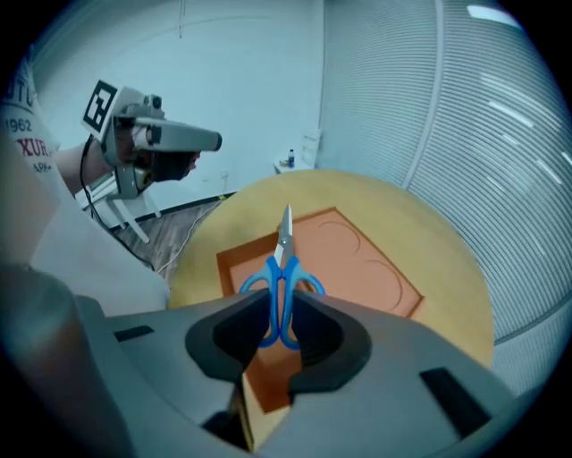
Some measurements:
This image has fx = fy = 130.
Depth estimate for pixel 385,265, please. 18.7 cm
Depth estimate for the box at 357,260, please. 19.8 cm
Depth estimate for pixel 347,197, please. 46.6 cm
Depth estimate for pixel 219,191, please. 173.4 cm
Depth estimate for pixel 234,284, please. 24.0 cm
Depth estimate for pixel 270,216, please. 38.0 cm
